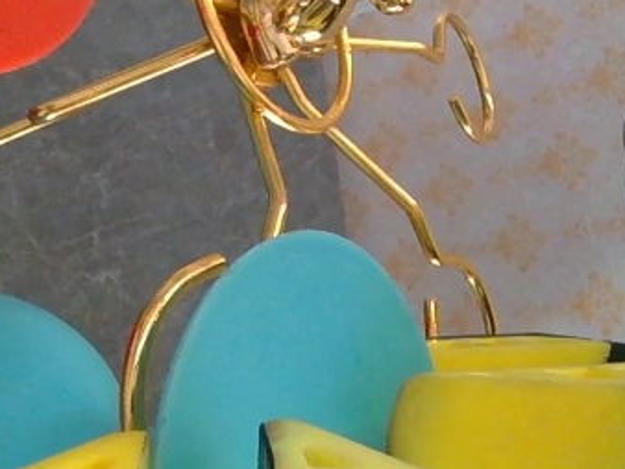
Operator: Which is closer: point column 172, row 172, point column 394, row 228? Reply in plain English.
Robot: That's point column 172, row 172.
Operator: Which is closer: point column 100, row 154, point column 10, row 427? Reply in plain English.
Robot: That's point column 10, row 427.
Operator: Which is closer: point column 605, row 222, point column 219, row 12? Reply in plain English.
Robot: That's point column 219, row 12.
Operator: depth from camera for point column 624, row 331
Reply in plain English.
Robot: It's about 28.7 inches away.
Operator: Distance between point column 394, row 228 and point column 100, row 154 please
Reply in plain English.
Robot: I get 16.5 inches.
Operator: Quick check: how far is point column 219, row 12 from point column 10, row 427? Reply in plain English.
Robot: roughly 4.2 inches
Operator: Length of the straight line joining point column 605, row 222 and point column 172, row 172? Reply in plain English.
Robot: I'd say 16.7 inches.
